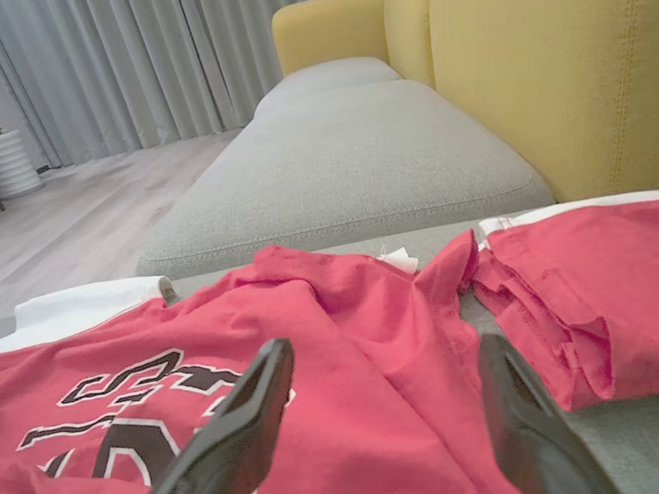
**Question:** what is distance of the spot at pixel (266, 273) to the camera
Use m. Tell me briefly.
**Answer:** Close to 0.280 m.

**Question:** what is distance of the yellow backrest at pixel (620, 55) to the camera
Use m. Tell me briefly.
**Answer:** Close to 0.459 m.

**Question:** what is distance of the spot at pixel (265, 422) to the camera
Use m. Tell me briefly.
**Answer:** Close to 0.083 m.

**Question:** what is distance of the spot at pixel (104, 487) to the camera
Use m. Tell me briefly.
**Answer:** Close to 0.169 m.

